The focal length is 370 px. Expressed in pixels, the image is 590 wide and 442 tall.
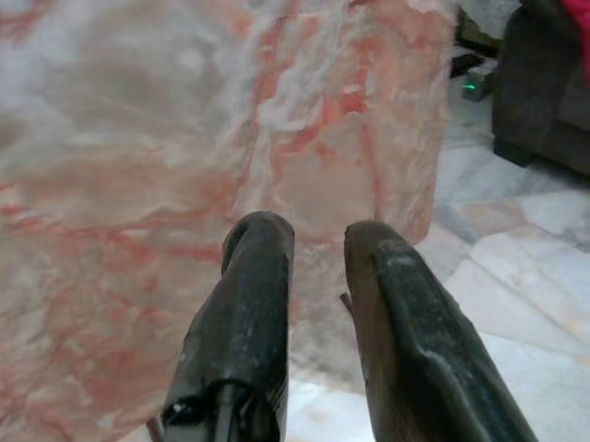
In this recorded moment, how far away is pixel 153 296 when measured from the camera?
0.485 m

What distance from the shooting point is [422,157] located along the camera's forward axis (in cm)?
64.5

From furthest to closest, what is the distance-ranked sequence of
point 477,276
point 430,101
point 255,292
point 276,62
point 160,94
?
point 477,276 → point 430,101 → point 276,62 → point 160,94 → point 255,292

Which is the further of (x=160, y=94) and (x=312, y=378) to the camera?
(x=312, y=378)

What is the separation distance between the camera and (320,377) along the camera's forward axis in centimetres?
86.9

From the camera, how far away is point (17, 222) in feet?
1.153

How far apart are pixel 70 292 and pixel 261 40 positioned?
342 millimetres

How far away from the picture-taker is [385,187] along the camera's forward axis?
63.2cm

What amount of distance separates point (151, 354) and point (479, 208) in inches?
40.12

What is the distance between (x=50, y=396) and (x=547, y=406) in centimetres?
90.4

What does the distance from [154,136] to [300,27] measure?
0.630ft

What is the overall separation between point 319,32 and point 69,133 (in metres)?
0.273

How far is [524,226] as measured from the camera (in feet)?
3.549

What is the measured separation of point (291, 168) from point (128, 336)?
0.311 metres

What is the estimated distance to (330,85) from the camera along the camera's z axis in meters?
0.460

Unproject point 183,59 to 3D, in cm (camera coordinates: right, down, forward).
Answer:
(-9.9, -14.3, 35.5)

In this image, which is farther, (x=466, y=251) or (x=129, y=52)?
(x=466, y=251)

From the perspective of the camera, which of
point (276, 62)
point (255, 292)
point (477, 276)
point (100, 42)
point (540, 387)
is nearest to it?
point (255, 292)

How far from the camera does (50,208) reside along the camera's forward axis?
0.361 meters

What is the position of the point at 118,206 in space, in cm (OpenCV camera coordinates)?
(-18.0, -0.5, 39.6)

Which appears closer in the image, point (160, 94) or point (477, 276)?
point (160, 94)

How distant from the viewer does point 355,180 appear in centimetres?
58.1

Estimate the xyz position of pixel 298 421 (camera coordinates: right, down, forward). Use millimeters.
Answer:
(19, 455, 807)
